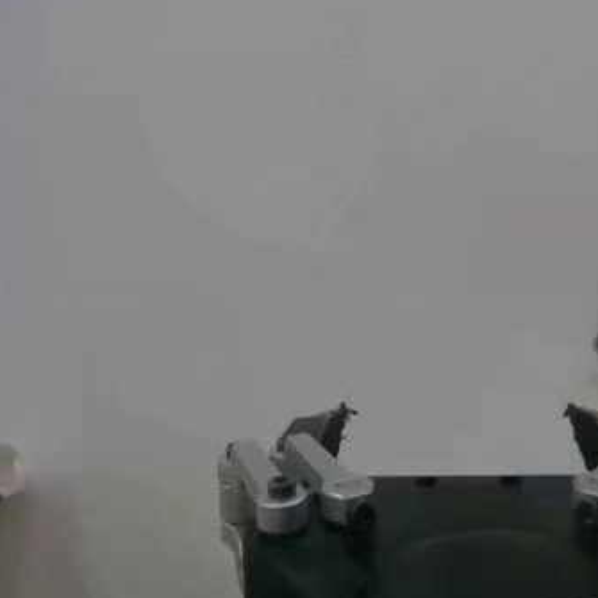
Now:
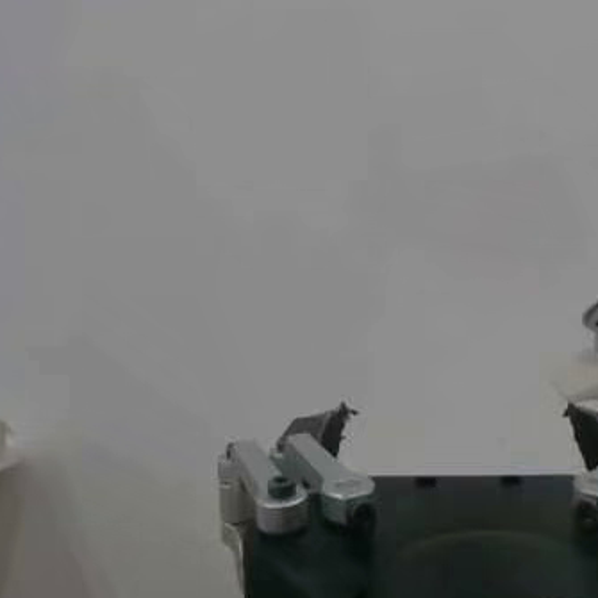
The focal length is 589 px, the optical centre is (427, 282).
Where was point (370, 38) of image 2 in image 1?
[375, 61]
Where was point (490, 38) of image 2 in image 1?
[493, 60]
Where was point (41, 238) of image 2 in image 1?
[49, 262]
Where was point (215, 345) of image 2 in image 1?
[222, 367]
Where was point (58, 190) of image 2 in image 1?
[65, 214]
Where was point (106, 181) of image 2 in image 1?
[113, 205]
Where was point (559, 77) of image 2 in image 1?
[563, 98]
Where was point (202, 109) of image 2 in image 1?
[209, 133]
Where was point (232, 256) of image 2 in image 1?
[240, 278]
